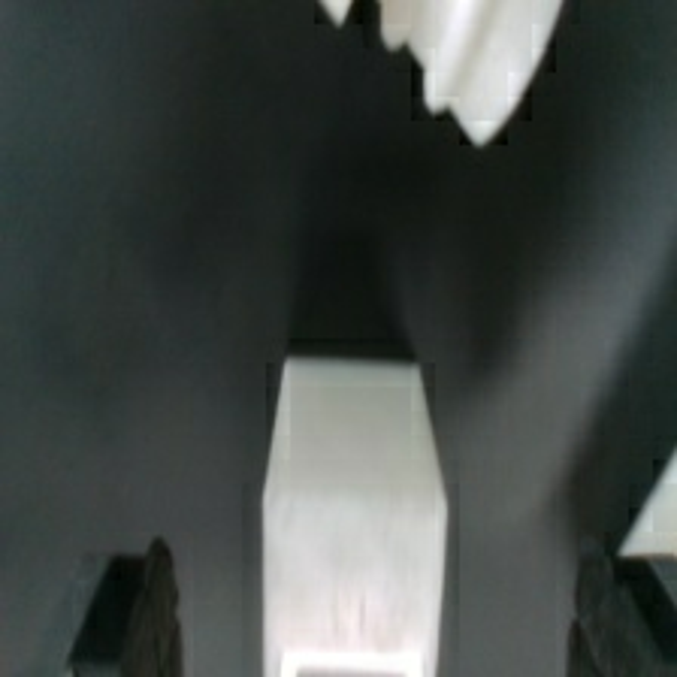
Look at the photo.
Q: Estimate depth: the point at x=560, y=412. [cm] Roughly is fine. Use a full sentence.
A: Along the camera's viewing axis, the point at x=560, y=412 is 11 centimetres out.
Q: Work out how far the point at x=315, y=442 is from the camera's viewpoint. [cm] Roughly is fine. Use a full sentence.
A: The depth of the point at x=315, y=442 is 9 centimetres.
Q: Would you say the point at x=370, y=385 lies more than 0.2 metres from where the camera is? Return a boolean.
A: False
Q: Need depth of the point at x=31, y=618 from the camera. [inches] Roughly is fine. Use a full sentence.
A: From the viewpoint of this photo, the point at x=31, y=618 is 5 inches away.
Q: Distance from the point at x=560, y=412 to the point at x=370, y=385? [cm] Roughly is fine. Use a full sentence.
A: The direct distance between the point at x=370, y=385 and the point at x=560, y=412 works out to 5 centimetres.
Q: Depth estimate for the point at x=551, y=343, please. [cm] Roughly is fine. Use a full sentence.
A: The point at x=551, y=343 sits 11 centimetres from the camera.
